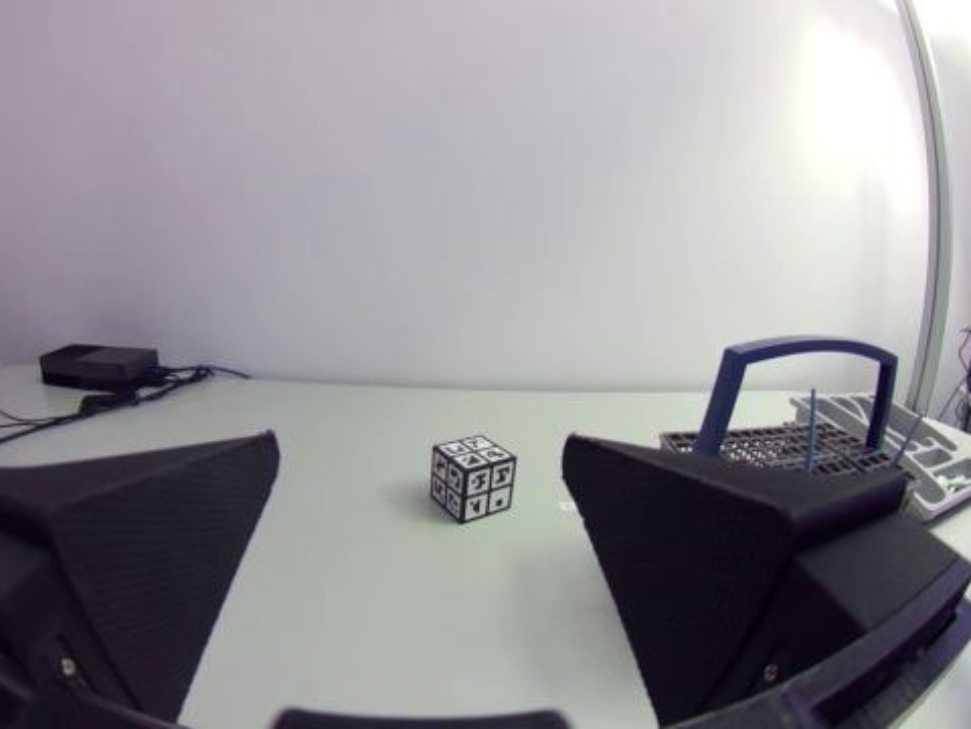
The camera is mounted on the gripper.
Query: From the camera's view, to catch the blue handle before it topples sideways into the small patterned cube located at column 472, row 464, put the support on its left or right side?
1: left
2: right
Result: 1: left
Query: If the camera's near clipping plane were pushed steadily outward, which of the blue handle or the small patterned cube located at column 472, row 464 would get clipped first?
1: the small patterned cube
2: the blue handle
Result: 2: the blue handle
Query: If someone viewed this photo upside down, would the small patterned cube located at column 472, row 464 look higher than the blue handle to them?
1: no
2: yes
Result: 2: yes
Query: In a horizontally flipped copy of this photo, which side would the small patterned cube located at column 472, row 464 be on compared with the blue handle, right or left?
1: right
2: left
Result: 1: right
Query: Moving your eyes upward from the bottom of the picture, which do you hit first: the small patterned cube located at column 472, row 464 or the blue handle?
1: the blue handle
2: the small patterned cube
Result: 2: the small patterned cube
